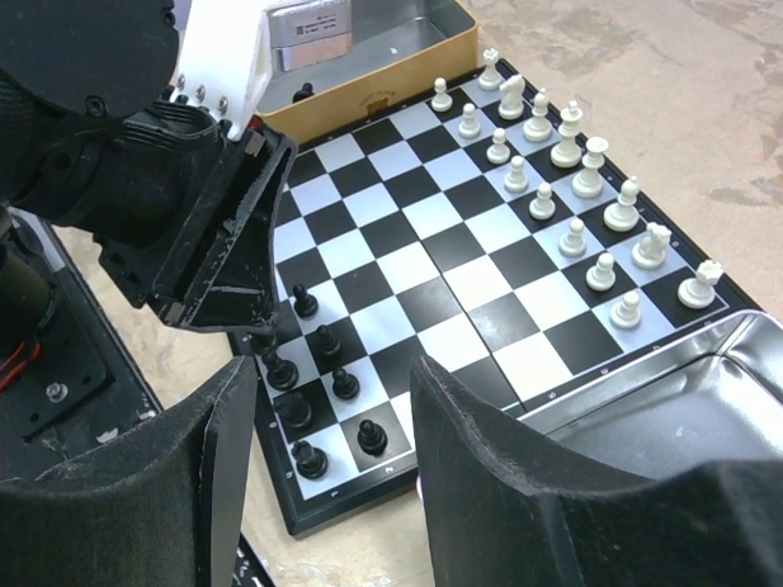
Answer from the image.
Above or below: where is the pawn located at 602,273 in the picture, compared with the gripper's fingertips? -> Above
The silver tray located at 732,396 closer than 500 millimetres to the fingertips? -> Yes
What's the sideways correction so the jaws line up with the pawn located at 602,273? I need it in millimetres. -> Right 154 millimetres
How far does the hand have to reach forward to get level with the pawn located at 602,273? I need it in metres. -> 0.133 metres
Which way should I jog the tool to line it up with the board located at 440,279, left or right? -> Right
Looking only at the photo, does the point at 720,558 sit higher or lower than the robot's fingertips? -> Lower
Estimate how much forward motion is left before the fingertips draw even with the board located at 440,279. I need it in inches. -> 5.9 inches
